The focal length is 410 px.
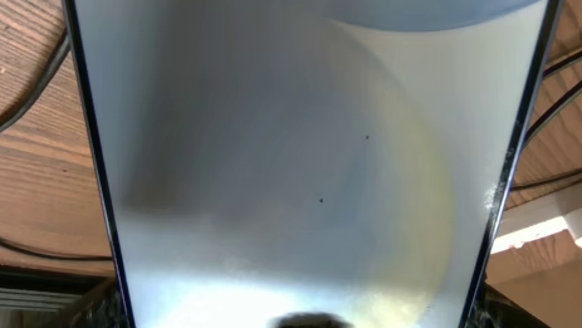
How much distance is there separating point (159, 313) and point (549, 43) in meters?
0.092

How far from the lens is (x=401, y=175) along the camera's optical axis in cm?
7.3

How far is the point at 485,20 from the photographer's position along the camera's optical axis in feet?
0.201

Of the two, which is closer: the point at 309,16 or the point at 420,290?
the point at 309,16

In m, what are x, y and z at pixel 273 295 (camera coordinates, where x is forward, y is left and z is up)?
(0.088, 0.004, -0.028)

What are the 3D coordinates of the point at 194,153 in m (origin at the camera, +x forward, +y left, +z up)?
(0.074, 0.017, 0.002)

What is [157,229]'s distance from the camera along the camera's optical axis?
0.083 metres

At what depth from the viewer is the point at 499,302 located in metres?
0.078

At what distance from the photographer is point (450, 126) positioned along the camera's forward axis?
6.8cm

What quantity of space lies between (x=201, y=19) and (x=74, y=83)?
0.477ft

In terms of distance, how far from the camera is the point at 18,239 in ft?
1.024

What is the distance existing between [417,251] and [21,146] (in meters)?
0.217

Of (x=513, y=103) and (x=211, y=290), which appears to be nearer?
(x=513, y=103)

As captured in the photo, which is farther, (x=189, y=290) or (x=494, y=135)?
(x=189, y=290)

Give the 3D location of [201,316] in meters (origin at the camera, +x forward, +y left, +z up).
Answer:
(0.092, 0.020, -0.034)

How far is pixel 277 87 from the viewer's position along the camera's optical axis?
0.223 feet

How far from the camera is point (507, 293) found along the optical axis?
0.725 m

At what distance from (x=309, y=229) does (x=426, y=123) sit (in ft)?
0.097

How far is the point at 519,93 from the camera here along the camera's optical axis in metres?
0.066

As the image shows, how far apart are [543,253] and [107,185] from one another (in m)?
0.662

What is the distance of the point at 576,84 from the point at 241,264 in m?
0.242
